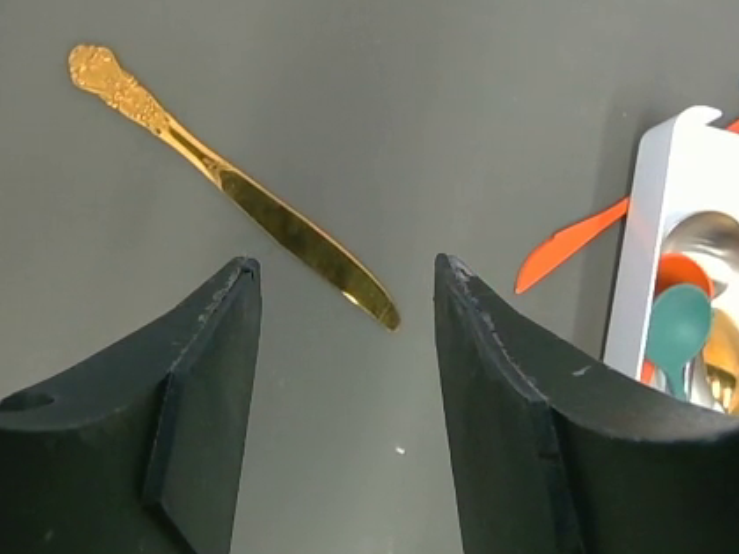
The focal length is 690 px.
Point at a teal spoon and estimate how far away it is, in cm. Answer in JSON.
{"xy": [680, 313], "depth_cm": 33.7}
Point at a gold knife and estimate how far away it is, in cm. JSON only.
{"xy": [97, 72], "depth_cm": 37.3}
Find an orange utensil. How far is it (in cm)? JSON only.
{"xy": [579, 234], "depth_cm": 37.6}
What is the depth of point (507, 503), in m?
0.08
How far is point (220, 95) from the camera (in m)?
0.38
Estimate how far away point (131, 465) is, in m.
0.07
